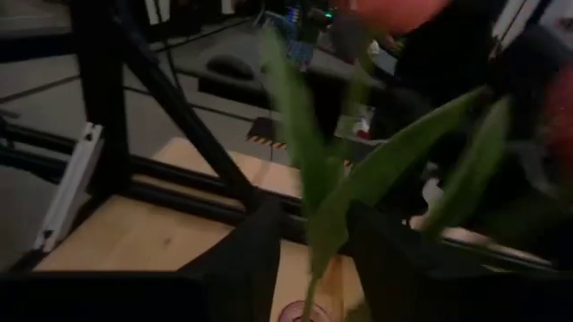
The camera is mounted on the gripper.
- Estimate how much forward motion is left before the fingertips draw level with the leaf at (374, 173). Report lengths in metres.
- 0.030 m
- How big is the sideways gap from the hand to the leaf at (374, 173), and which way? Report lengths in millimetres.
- right 29 mm
